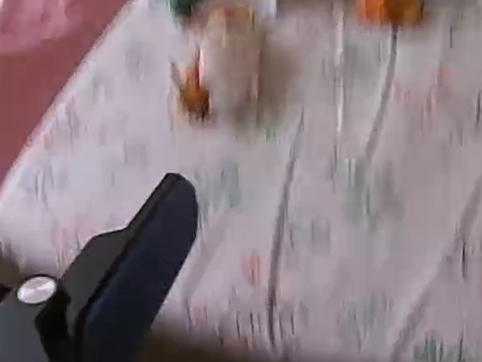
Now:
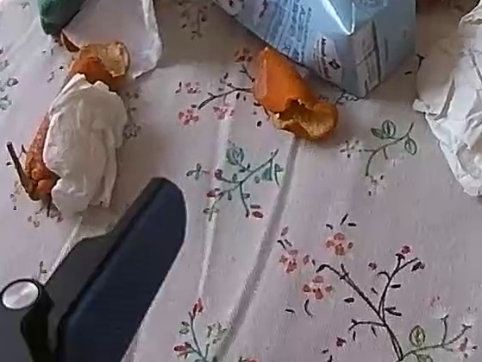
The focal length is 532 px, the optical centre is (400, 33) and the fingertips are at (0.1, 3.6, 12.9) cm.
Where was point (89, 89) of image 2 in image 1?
[230, 25]
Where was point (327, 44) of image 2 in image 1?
out of view
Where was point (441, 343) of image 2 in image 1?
out of view
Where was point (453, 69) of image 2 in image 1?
out of view
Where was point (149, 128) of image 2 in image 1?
[279, 50]
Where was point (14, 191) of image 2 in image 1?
[169, 121]
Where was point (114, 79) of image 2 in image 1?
[246, 22]
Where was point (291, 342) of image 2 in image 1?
[414, 151]
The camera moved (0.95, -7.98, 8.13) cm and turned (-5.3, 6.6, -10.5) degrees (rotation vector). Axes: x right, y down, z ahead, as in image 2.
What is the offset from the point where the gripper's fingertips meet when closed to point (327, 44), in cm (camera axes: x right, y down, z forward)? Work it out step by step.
Same point in image 1: out of view, so can't triangulate
Depth: about 22.7 cm
Right of the camera = (x - centre x) * depth / focal length = (327 - 400) * 22.7 / 532 = -3.1 cm
Down from the camera = (y - centre y) * depth / focal length = (44 - 33) * 22.7 / 532 = 0.5 cm
Offset = (right, down, depth) - fingertips = (-3.1, 0.5, 22.7) - (0.1, 3.6, 12.9) = (-3.2, -3.1, 9.8) cm
Would closing now pinch that exact spot? no
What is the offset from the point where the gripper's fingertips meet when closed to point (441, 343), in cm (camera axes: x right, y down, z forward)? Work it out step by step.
Same point in image 1: out of view, so can't triangulate
Depth: about 16.3 cm
Right of the camera: about 1.5 cm
Down from the camera: about 10.8 cm
Offset = (right, down, depth) - fingertips = (1.5, 10.8, 16.3) - (0.1, 3.6, 12.9) = (1.4, 7.2, 3.4) cm
Would closing now pinch that exact spot? no
